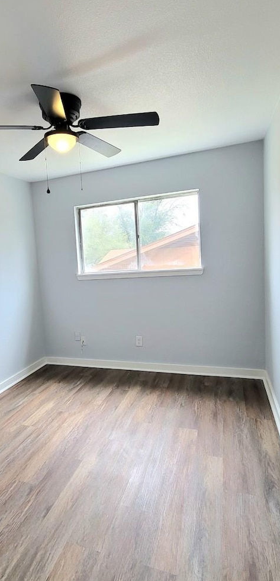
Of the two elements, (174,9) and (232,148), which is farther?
(232,148)

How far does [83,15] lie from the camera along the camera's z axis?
1221mm

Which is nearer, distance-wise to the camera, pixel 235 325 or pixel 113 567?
pixel 113 567

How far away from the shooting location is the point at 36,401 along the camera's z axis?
113 inches

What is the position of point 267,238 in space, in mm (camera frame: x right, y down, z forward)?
(1156, -479, 2750)

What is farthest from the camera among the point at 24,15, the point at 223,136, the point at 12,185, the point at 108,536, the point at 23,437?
the point at 12,185

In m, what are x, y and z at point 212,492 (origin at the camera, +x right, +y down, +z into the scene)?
(0.41, 1.15, 1.68)

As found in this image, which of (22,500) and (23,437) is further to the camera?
(23,437)

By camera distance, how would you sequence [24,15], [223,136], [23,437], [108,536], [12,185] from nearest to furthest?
1. [24,15]
2. [108,536]
3. [23,437]
4. [223,136]
5. [12,185]

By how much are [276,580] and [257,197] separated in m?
2.77

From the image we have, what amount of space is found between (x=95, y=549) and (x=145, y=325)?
2221mm

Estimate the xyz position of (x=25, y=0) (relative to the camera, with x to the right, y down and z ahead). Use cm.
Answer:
(-45, -113, 112)

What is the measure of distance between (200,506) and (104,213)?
9.68 feet

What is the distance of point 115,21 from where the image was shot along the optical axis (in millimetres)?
1274

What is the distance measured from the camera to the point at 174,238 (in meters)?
3.28

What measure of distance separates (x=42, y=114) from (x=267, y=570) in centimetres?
262

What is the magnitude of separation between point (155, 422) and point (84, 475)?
0.74 meters

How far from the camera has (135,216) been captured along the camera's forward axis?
11.1ft

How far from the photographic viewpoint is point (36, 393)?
9.89 ft

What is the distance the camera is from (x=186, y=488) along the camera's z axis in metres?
1.72

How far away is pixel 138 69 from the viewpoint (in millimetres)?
1619

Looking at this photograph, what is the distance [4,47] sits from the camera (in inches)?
52.7

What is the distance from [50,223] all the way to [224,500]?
328cm
